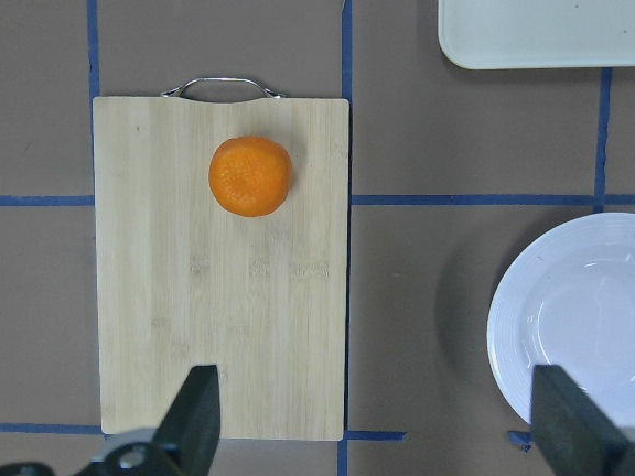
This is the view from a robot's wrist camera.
How far into the scene is the orange, counting from the camera?
Answer: Maybe 413 mm.
What's the orange's width?
Answer: Probably around 69 mm.
